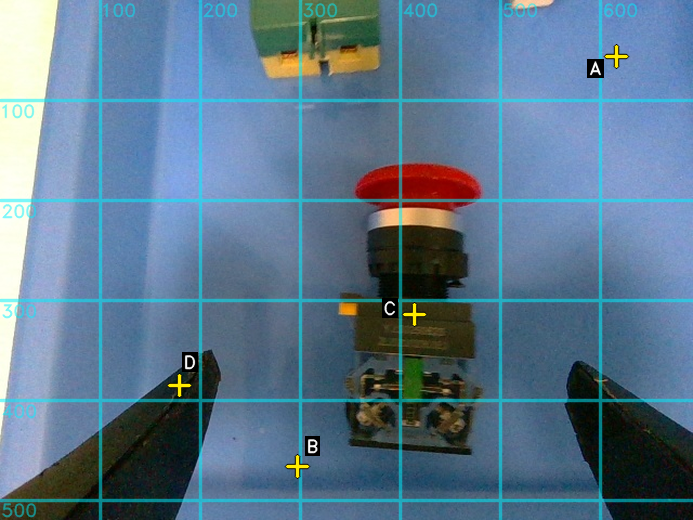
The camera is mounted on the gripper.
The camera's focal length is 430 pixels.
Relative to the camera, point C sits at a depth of 114 mm.
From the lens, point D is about 85 mm away.
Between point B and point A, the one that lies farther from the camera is point A.
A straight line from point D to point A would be 184 mm long.
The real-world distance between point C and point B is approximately 65 mm.
